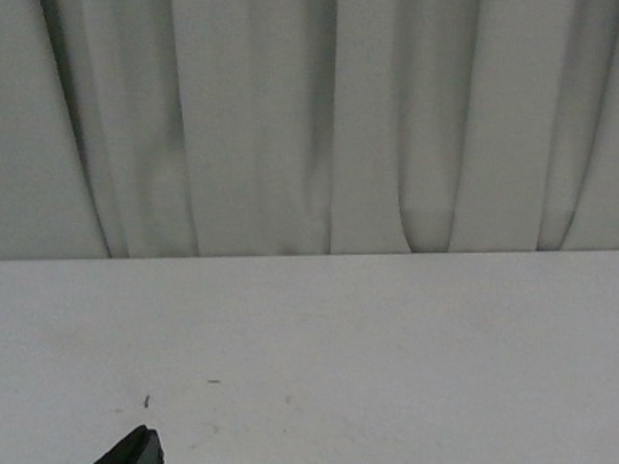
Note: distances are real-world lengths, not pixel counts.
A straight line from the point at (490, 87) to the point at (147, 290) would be 380 millimetres long.
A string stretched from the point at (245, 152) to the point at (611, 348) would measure 373 millimetres.
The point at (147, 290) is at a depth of 651 millimetres.
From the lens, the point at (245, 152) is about 597 millimetres away.
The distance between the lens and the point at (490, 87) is 561 millimetres.
